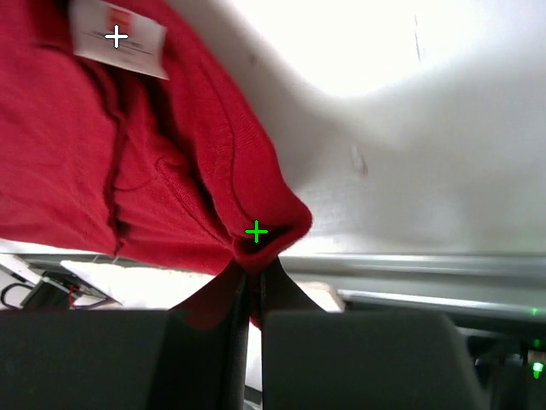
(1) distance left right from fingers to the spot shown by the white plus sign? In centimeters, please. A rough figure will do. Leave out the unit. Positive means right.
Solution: -4
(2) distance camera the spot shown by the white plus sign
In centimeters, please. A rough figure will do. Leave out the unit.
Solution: 10
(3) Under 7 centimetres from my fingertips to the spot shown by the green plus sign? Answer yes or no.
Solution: yes
